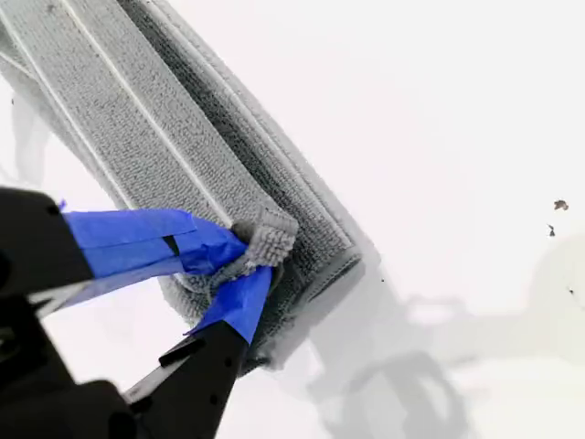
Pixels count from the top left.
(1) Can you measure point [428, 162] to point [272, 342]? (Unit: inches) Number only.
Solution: 3.9
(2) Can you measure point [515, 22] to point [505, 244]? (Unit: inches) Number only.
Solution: 2.8
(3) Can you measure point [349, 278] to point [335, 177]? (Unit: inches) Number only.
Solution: 1.6
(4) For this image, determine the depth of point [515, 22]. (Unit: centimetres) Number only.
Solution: 12.6
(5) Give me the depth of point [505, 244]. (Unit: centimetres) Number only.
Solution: 14.2
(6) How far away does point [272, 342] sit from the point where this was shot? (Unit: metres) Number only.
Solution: 0.181
